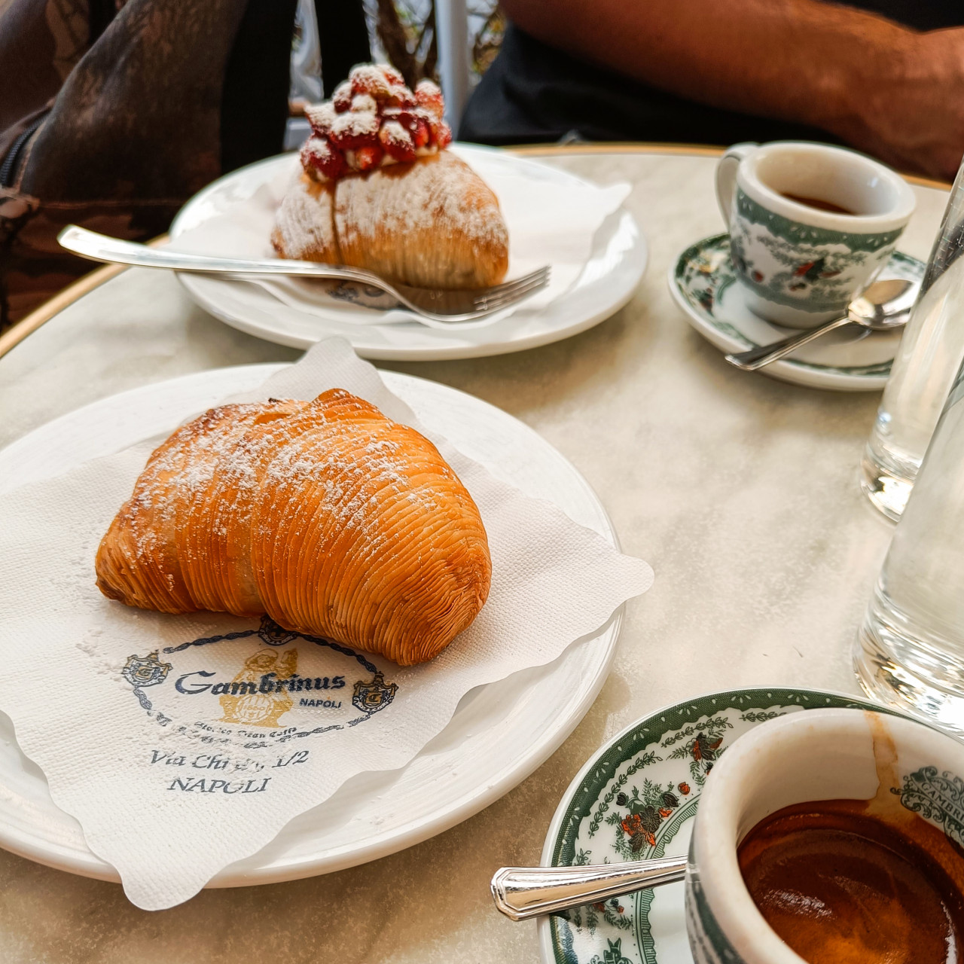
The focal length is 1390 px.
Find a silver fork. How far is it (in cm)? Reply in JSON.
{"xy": [250, 267], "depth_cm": 53.7}
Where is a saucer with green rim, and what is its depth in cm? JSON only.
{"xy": [751, 330], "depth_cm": 53.5}
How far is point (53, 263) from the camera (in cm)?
69.6
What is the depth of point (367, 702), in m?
0.393
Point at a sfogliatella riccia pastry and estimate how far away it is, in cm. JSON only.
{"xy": [305, 527], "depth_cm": 40.3}
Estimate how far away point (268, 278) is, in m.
0.549
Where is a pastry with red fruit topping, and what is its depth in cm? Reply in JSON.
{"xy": [391, 189], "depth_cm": 55.9}
